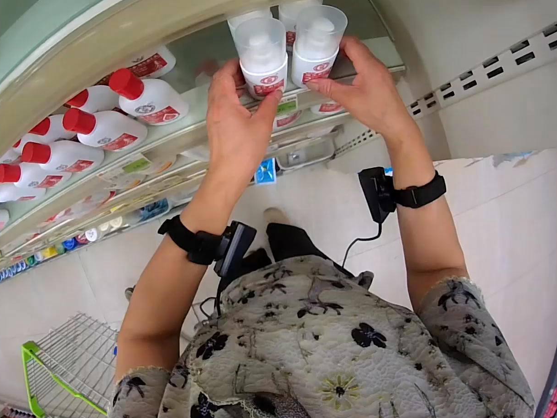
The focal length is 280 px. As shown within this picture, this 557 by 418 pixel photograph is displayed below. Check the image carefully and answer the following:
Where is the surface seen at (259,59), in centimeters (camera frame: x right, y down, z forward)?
(-1.6, -13.9, 23.3)

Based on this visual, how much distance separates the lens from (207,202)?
277mm

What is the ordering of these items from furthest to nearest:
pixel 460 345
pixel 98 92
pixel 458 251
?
pixel 458 251
pixel 98 92
pixel 460 345

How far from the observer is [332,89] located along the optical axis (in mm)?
287

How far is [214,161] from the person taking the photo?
0.282 metres

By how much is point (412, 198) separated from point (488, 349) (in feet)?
0.632

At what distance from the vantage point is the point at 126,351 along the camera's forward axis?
0.790 ft

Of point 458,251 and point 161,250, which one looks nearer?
point 161,250

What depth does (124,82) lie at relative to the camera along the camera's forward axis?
204 millimetres

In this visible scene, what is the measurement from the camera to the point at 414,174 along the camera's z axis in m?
0.292

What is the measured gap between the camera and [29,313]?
4.329 ft

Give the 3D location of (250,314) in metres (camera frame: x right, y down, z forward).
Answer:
(-0.028, 0.106, 0.268)

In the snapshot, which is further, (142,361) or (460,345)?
(142,361)

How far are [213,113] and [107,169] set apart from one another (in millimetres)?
197

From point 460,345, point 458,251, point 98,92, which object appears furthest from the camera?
point 458,251

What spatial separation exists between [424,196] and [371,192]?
72mm

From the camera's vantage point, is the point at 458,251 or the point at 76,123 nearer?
the point at 76,123

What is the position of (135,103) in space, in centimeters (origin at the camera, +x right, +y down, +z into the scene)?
(-14.4, -10.9, 24.5)

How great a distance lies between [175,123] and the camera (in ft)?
1.096

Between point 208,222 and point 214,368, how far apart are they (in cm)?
14.4

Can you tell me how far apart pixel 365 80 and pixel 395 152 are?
3.41 inches

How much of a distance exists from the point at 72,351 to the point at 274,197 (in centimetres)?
104.0

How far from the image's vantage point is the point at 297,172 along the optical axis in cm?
125.5
